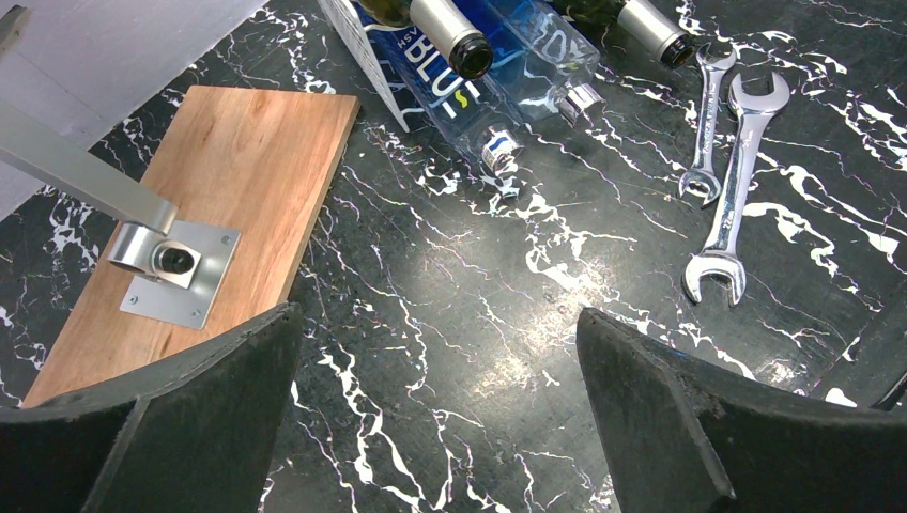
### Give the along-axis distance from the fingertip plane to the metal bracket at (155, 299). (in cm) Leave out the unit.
16.8

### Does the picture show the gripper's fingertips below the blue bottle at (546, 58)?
yes

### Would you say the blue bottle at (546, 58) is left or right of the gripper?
right

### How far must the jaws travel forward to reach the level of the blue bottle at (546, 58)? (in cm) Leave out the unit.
29.5

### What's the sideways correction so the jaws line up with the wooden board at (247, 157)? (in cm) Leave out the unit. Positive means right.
-20.5

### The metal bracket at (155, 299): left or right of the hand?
left

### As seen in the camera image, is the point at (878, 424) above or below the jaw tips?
below

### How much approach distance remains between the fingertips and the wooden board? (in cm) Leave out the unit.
30.9

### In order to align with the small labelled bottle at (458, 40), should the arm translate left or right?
right

